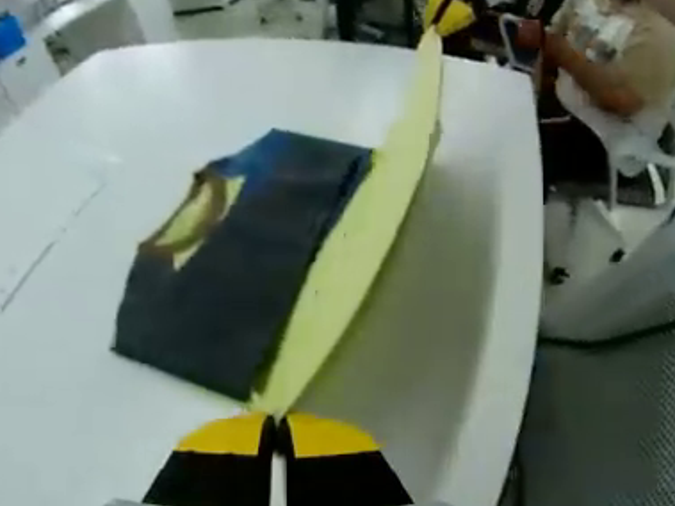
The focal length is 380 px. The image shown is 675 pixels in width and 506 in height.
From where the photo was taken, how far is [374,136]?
479 millimetres

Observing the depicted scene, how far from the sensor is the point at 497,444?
9.79 inches

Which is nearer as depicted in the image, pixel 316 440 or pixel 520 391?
pixel 316 440

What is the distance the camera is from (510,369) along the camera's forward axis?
28.5cm

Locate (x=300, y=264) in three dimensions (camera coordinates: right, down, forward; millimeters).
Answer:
(-34, 11, 348)

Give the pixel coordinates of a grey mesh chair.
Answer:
[633, 405]

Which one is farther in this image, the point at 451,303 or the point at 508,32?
the point at 508,32

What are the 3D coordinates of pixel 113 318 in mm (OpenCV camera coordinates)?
(-226, 67, 333)

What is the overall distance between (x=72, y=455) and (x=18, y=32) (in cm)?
259.6

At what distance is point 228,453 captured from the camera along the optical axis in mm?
83

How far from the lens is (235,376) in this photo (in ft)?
0.946

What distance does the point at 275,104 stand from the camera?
1.791ft

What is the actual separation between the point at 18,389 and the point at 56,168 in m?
0.409

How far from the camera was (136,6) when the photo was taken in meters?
2.096

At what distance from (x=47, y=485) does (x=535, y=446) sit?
1.410 ft

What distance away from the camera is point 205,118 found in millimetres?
541

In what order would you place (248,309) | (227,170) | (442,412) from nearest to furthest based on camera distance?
1. (442,412)
2. (248,309)
3. (227,170)

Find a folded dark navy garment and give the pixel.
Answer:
[223, 271]

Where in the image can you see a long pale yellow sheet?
(374,209)

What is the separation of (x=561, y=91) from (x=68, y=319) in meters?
1.247
